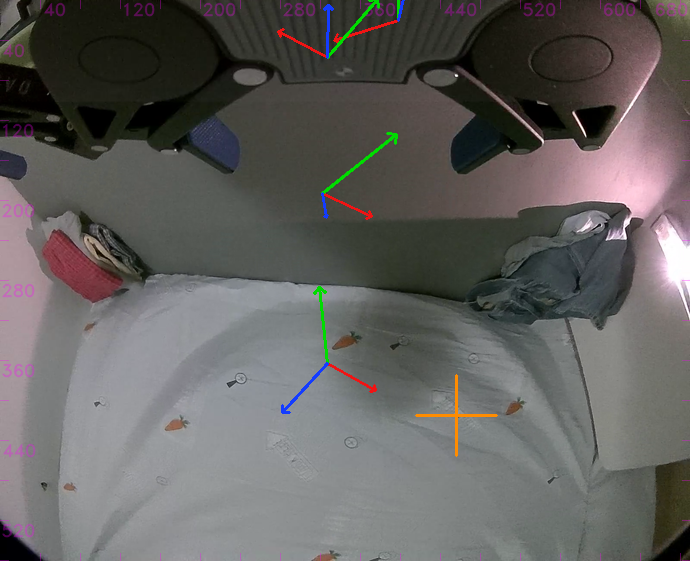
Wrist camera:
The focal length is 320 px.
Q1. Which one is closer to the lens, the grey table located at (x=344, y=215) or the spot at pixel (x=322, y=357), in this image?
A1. grey table located at (x=344, y=215)

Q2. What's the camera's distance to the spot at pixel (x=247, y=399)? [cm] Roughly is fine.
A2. 69

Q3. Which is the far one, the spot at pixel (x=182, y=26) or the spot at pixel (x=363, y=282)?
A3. spot at pixel (x=363, y=282)

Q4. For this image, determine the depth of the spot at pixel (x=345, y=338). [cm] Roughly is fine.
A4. 77

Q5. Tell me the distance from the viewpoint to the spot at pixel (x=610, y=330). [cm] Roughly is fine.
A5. 64

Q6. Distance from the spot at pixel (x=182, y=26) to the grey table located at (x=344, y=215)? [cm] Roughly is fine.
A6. 56

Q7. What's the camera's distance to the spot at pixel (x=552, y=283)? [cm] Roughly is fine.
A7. 59

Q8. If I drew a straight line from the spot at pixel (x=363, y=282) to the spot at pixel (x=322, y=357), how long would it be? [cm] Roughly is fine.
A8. 21

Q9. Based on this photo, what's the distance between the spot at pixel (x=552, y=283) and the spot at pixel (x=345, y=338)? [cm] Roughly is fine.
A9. 50

